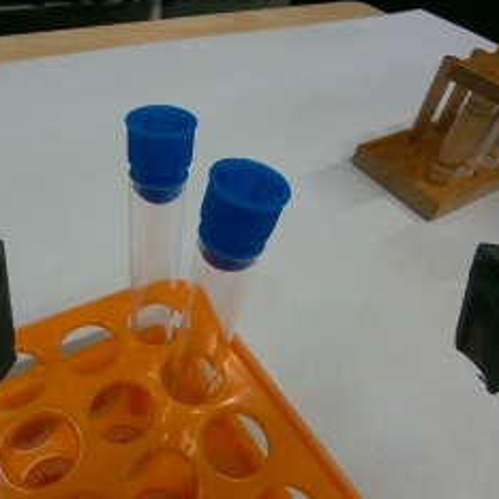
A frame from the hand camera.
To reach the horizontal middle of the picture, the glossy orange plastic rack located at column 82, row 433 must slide right.
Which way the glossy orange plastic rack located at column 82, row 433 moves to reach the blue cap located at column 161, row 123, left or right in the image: right.
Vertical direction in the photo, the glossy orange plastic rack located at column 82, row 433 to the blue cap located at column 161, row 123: up.
